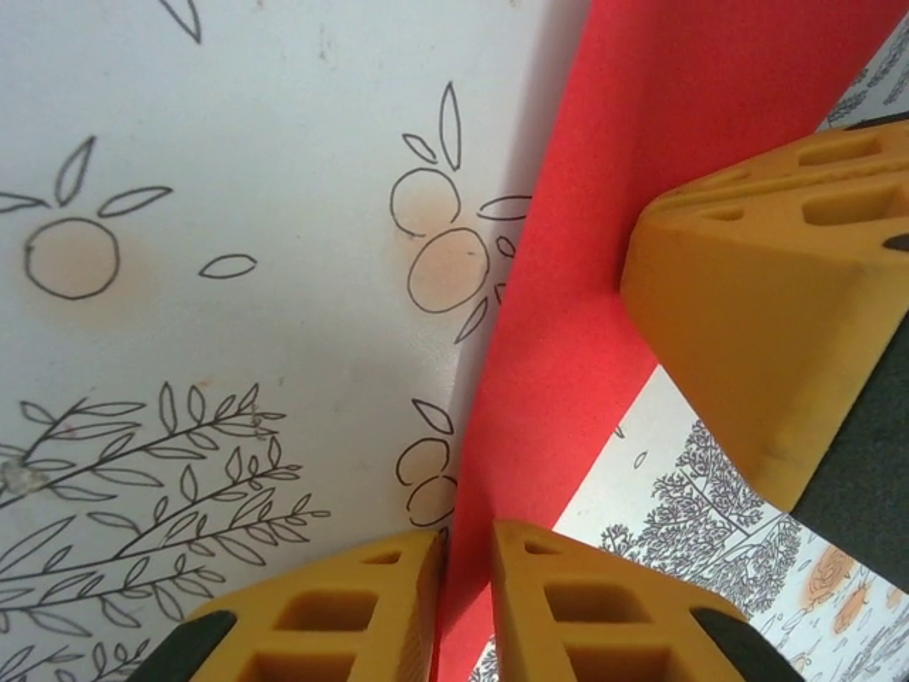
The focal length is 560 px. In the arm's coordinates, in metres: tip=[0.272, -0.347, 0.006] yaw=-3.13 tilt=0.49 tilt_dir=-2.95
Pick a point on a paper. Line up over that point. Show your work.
Paper: at (568, 327)
Spot straight below the gripper: (459, 549)
Offset right in the image ~ 0.019 m
Offset up in the image ~ 0.037 m
Image right, in the arm's axes = (cos(yaw), sin(yaw)) = (cos(-3.13), sin(-3.13)) = (-1.000, -0.012)
Image up, in the arm's axes = (-sin(yaw), cos(yaw)) = (0.012, -1.000)
Move = offset right * image right + offset up * image up = 0.019 * (-1.000, -0.012) + 0.037 * (0.012, -1.000) = (-0.019, -0.037) m
Target = tip + move = (0.272, -0.347) + (-0.019, -0.037) = (0.253, -0.384) m
Distance to move = sqrt((-0.019)**2 + (-0.037)**2) = 0.042 m
Already lined up (within 0.02 m)? 0.042 >= 0.02, so no
